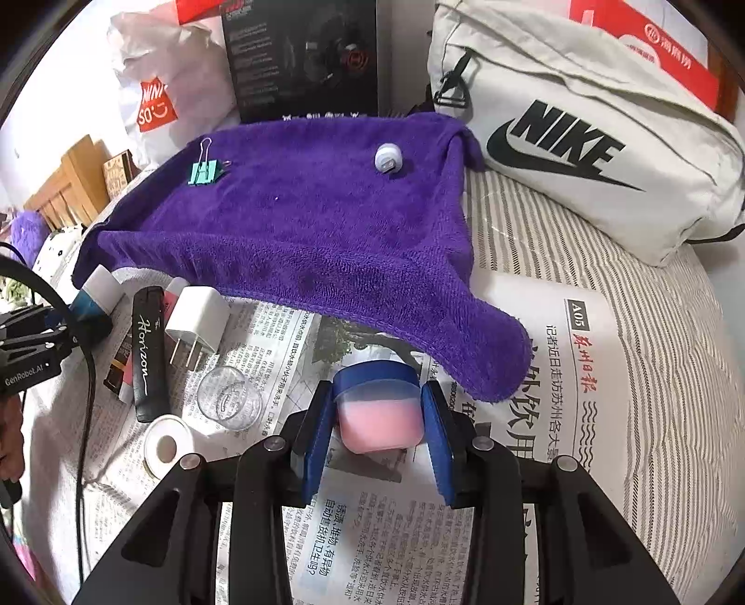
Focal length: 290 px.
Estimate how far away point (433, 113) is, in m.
0.231
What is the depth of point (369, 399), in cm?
10.7
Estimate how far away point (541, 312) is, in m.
0.144
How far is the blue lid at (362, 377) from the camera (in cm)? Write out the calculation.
Real size ≈ 3.5 cm
Opposite edges: (333, 381), (415, 371)
Size in pixels = √((415 - 333)² + (381 - 371)²) = 83 px
Distance = focal length · real size / size in pixels = 290 · 3.5 / 83 = 12.2 cm
